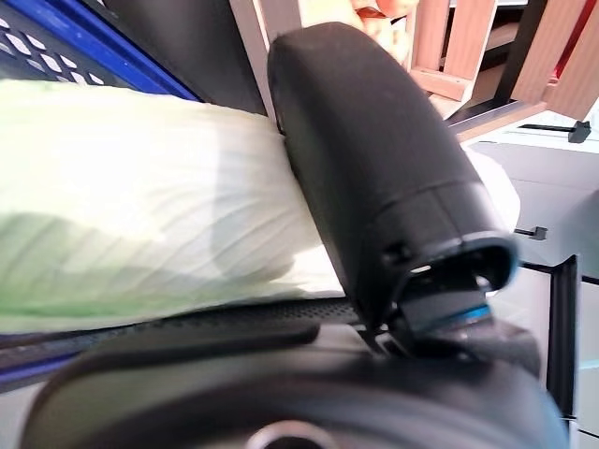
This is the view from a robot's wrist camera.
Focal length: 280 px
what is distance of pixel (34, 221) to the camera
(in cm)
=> 6.9
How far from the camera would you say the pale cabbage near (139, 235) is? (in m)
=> 0.077
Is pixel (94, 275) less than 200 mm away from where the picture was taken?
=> yes
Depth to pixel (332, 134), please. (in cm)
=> 6.3
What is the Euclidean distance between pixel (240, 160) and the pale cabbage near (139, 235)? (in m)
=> 0.035
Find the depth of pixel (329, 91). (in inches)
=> 2.6
